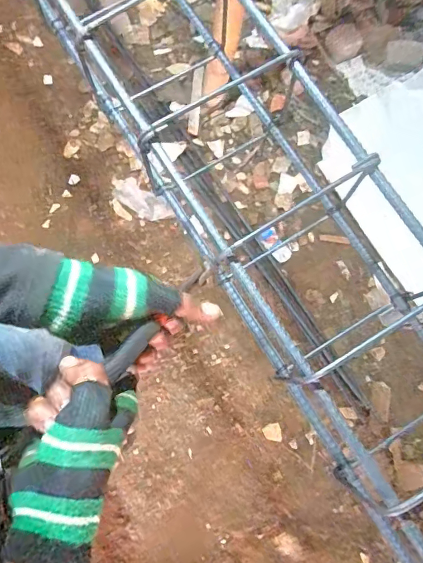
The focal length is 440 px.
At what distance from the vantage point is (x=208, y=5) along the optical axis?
164.3 cm

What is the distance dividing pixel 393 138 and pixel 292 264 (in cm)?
57.0

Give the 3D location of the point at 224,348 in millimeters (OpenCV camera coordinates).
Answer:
(39, 199, 1295)

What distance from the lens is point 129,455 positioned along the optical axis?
1.23m

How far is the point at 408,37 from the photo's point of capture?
1.58m

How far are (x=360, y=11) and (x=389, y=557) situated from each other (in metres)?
1.81

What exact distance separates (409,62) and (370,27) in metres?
0.20

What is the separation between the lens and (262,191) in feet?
4.80

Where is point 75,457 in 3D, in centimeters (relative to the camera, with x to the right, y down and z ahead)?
(-9.3, 12.0, 29.8)

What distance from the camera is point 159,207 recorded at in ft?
4.57

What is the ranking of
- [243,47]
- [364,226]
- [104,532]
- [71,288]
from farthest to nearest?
[243,47], [364,226], [104,532], [71,288]

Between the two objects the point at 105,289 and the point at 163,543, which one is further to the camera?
the point at 163,543

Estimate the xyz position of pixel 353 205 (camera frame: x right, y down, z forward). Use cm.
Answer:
(44.5, -23.7, 136.9)

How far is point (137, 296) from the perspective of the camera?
37.0 centimetres

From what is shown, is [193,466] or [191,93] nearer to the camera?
[193,466]

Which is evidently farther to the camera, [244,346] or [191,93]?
[191,93]

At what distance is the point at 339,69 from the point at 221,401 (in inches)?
48.23

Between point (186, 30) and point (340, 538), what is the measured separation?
171.1 centimetres

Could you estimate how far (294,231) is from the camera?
4.663 feet

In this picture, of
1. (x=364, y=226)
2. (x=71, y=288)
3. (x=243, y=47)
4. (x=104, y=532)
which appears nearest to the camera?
(x=71, y=288)

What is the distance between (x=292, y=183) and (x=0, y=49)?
1114mm

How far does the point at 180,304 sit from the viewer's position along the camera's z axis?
38.7 centimetres

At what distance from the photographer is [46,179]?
142.3 cm
